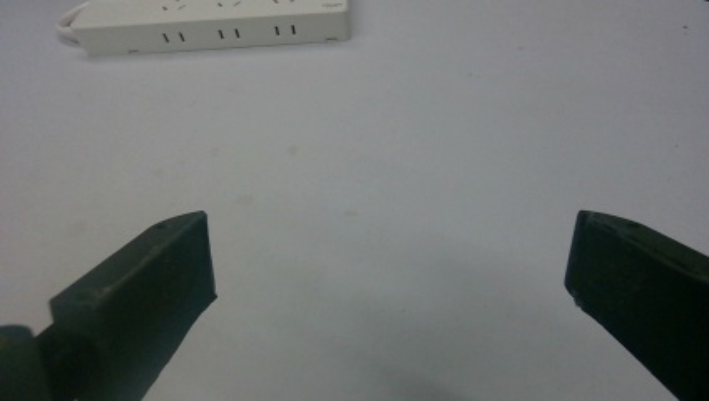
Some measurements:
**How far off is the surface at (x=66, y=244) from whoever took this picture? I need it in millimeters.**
187 mm

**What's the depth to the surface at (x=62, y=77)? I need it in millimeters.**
277 mm

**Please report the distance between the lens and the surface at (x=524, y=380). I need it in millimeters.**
140 mm

